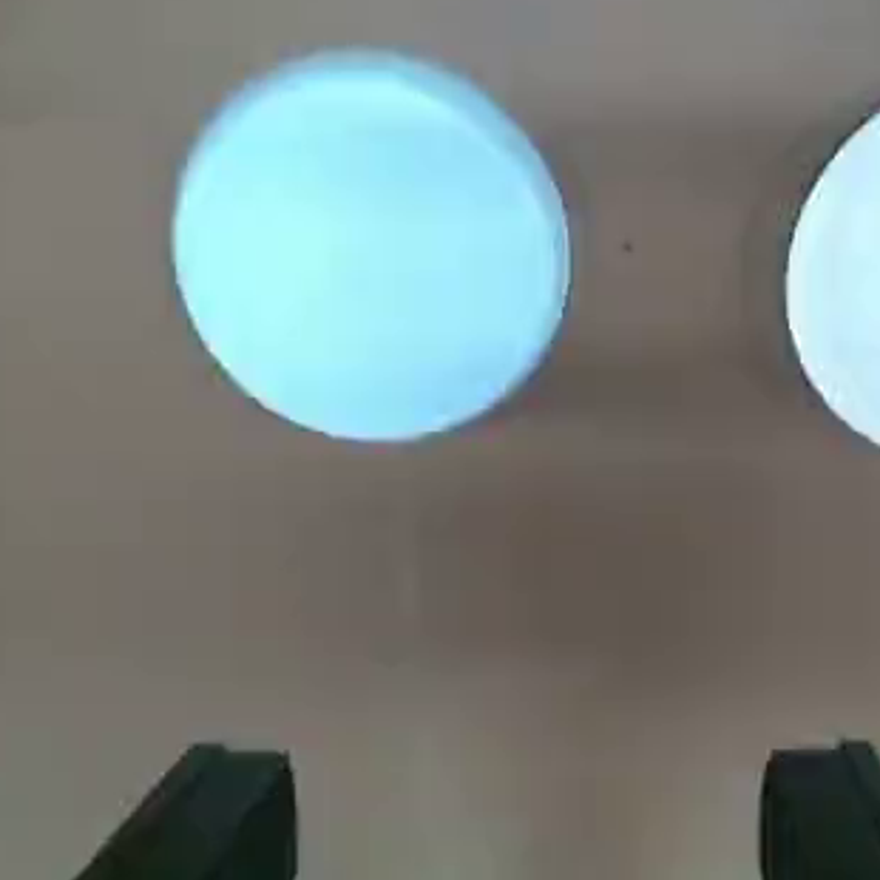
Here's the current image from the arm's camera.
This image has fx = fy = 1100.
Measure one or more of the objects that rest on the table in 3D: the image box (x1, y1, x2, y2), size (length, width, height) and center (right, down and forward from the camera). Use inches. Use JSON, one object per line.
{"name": "white ball", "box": [173, 51, 571, 440], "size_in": [6.6, 6.4, 2.2], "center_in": [-1.1, -3.3, 19.3]}

